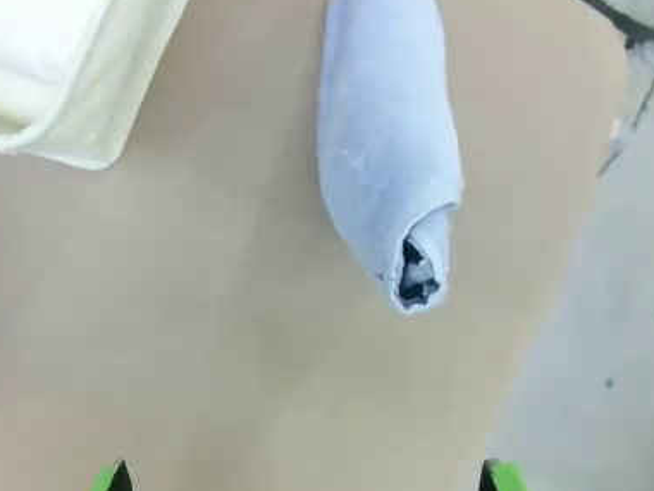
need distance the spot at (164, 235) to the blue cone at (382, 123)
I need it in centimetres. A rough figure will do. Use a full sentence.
The vector from the spot at (164, 235) to the blue cone at (382, 123) has a length of 18 centimetres.
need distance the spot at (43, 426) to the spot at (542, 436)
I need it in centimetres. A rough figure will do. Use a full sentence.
The vector from the spot at (43, 426) to the spot at (542, 436) has a length of 134 centimetres.
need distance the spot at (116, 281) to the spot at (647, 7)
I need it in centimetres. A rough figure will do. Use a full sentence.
The vector from the spot at (116, 281) to the spot at (647, 7) has a length of 94 centimetres.
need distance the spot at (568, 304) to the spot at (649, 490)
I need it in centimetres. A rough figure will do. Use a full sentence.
The vector from the spot at (568, 304) to the spot at (649, 490) has a length of 66 centimetres.
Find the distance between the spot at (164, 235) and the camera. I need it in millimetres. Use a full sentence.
The spot at (164, 235) has a depth from the camera of 410 millimetres.
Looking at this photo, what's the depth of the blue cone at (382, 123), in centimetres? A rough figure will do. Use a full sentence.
The depth of the blue cone at (382, 123) is 30 centimetres.
